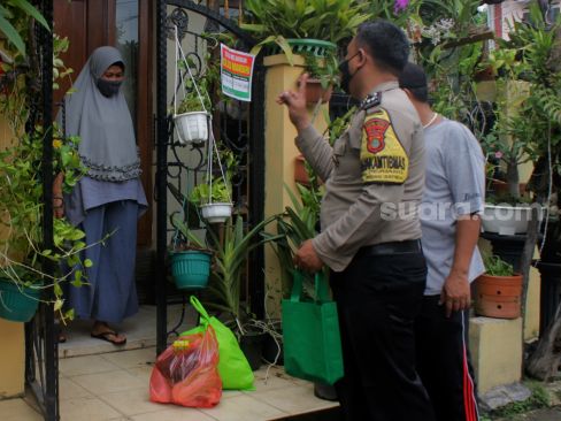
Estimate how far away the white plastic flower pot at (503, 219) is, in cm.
505.9
